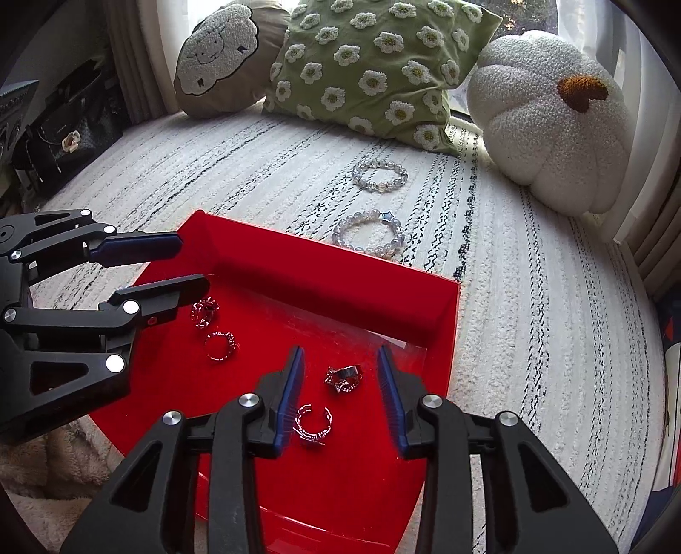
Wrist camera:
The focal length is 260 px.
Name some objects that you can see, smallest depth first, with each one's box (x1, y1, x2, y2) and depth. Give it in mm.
- silver ring: [293, 404, 332, 446]; 140 mm
- silver ring: [324, 365, 363, 393]; 163 mm
- silver ring: [204, 332, 239, 362]; 177 mm
- red tray: [91, 211, 459, 554]; 209 mm
- clear bead bracelet: [331, 209, 406, 259]; 234 mm
- clear bead bracelet: [351, 159, 408, 193]; 311 mm

